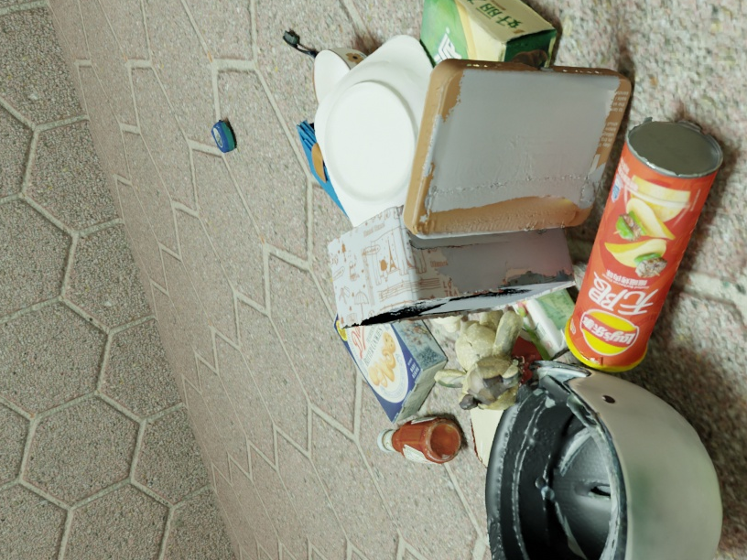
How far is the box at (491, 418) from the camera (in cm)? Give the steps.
Opposite edges: (533, 343), (476, 455)
Physical size across the line of sight ≈ 13.6 cm
Size in the image = √((533 − 476)² + (455 − 343)²) = 126 px
Focal length ≈ 840 px
Depth = focal length × physical size / size in the image = 840 × 13.6 / 126 = 90.7 cm
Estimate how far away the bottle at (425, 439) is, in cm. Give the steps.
Opposite edges: (377, 441), (462, 440)
Physical size across the line of sight ≈ 12.1 cm
Size in the image = √((462 − 377)² + (441 − 440)²) = 85 px
Depth = focal length × physical size / size in the image = 840 × 12.1 / 85 = 119.6 cm
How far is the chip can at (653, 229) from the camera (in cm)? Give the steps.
Opposite edges: (685, 122), (587, 366)
Physical size across the line of sight ≈ 20.6 cm
Size in the image = √((685 − 587)² + (366 − 122)²) = 263 px
Depth = focal length × physical size / size in the image = 840 × 20.6 / 263 = 65.8 cm
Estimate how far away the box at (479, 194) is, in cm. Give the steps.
Opposite edges: (339, 323), (629, 82)
Physical size across the line of sight ≈ 30.0 cm
Size in the image = √((629 − 339)² + (323 − 82)²) = 377 px
Depth = focal length × physical size / size in the image = 840 × 30.0 / 377 = 66.8 cm
